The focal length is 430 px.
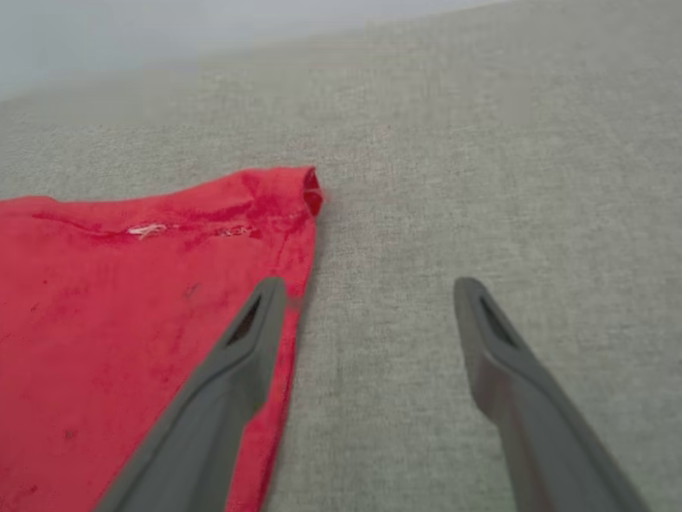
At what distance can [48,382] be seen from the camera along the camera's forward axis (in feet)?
0.514

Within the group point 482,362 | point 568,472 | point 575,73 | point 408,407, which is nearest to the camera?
point 568,472

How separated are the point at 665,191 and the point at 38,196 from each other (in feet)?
0.972

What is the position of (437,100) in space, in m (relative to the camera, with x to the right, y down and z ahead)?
(0.048, -0.077, 0.208)

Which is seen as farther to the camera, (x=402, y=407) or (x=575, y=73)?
(x=575, y=73)

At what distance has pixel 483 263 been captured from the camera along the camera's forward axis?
14.9cm

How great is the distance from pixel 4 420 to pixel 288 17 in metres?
0.430

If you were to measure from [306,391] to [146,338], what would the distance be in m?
0.065

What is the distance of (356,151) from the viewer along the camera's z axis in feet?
0.647

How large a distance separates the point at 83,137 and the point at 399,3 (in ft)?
1.077

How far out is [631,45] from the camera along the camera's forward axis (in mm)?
208

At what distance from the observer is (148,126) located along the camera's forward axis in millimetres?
254

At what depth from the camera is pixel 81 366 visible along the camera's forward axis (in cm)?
15.7

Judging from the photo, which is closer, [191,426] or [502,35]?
[191,426]

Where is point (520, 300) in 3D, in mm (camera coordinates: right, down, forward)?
(60, 15, 139)

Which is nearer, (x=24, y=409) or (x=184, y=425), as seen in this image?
(x=184, y=425)

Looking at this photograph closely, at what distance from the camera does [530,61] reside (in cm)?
21.4

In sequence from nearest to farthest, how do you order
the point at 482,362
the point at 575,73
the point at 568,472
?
the point at 568,472 < the point at 482,362 < the point at 575,73

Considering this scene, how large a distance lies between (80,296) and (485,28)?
252 mm

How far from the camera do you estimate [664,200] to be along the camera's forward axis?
149mm

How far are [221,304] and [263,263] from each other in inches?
0.84

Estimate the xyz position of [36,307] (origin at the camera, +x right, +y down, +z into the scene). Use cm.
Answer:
(-12.7, 2.1, 17.9)

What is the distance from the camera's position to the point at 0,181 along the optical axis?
25.2cm
